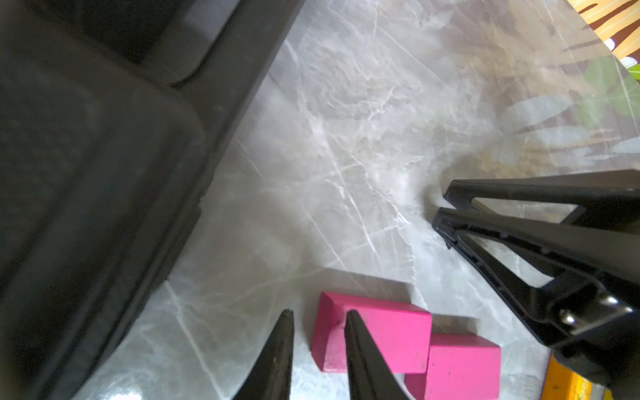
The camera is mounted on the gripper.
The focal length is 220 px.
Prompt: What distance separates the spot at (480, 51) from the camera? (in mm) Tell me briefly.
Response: About 178 mm.

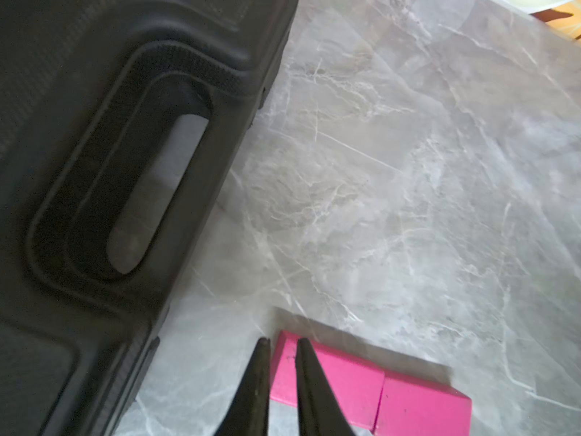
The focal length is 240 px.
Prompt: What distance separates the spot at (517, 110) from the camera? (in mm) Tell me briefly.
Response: About 213 mm.

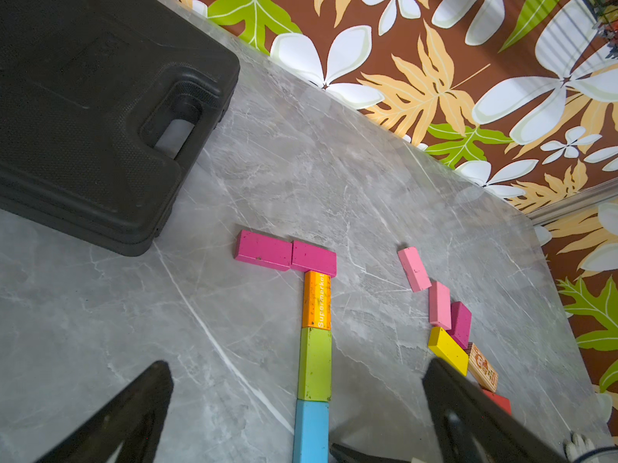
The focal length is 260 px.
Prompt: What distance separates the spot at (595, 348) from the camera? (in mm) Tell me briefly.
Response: About 633 mm.

